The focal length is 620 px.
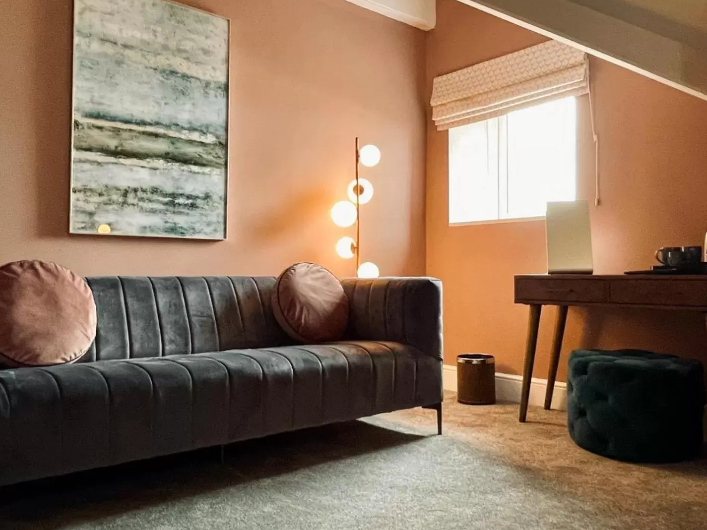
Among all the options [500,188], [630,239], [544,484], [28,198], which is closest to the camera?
[544,484]

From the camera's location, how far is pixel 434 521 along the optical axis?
1.85 meters

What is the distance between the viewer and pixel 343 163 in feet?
12.8

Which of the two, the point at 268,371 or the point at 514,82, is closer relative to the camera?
the point at 268,371

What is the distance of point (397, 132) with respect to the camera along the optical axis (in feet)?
13.8

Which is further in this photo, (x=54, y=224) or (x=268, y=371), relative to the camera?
(x=54, y=224)

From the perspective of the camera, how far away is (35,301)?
2.23 metres

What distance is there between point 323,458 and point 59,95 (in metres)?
1.98

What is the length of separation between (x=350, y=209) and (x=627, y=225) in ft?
4.92

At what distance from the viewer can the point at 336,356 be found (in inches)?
99.9

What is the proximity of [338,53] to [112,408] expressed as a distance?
2.72m

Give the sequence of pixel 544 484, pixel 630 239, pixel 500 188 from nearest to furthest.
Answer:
pixel 544 484, pixel 630 239, pixel 500 188

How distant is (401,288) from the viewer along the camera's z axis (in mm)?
2879

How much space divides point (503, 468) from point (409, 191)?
2306mm

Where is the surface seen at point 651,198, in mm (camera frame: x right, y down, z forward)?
(1499, -338, 3174)

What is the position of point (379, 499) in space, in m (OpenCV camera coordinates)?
(0.08, 0.76, 2.04)

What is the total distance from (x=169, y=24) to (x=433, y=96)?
6.12ft

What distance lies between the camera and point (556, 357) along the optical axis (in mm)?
3414

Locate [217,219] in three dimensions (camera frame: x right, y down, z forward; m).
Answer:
(-0.72, -0.24, 3.30)

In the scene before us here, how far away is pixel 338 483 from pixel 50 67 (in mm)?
2184

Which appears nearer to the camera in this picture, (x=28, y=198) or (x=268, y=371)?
(x=268, y=371)

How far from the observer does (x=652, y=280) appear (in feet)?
8.66

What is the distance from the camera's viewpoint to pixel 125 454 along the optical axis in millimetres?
1948
